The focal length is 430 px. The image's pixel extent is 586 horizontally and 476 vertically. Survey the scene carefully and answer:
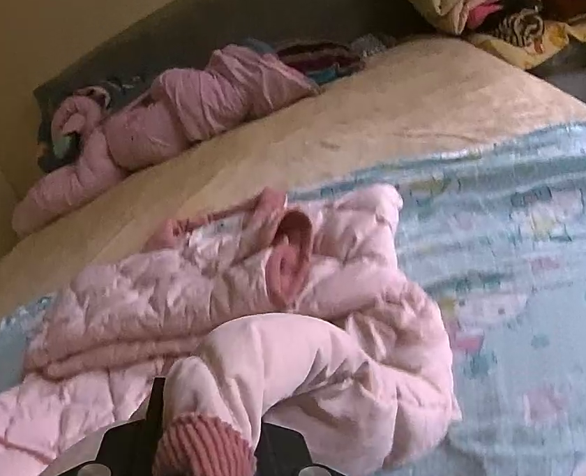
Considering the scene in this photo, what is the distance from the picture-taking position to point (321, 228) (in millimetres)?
491

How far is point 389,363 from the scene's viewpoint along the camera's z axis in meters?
0.306

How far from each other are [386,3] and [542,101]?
4.334ft

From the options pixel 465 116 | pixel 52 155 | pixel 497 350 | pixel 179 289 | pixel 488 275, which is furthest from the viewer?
pixel 52 155

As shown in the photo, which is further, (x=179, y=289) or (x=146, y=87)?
(x=146, y=87)

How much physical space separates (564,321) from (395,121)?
25.83 inches

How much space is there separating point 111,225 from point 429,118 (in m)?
0.847

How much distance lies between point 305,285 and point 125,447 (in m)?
0.334

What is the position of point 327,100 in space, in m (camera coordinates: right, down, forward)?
(0.116, -0.417, 1.263)

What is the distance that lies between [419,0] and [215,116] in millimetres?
1040

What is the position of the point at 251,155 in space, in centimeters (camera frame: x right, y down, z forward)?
(-10.0, -20.6, 106.7)

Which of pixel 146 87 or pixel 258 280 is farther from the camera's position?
pixel 146 87

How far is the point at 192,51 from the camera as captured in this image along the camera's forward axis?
6.273 feet

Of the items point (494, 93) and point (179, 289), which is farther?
point (494, 93)

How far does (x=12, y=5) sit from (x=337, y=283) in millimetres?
2746

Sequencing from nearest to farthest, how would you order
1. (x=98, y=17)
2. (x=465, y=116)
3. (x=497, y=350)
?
(x=497, y=350) → (x=465, y=116) → (x=98, y=17)

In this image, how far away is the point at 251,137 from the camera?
1.237 meters

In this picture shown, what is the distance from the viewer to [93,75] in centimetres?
203.7

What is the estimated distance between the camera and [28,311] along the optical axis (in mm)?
767

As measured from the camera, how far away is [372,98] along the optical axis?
1.096 m

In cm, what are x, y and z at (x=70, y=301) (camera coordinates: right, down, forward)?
(-31.5, 8.8, 55.1)

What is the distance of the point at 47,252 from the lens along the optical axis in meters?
1.216

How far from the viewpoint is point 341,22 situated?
179.4 cm
